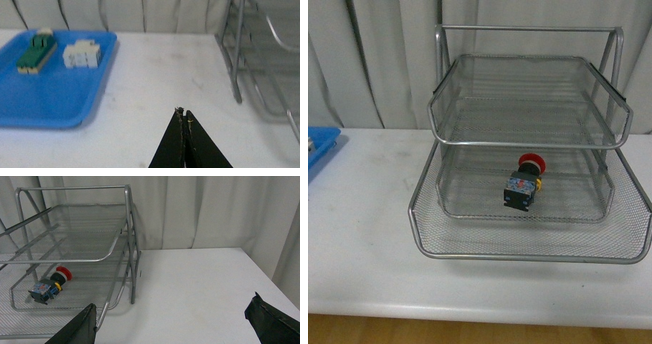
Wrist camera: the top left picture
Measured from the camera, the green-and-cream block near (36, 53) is 0.58 meters away.
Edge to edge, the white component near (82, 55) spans 0.08 meters.
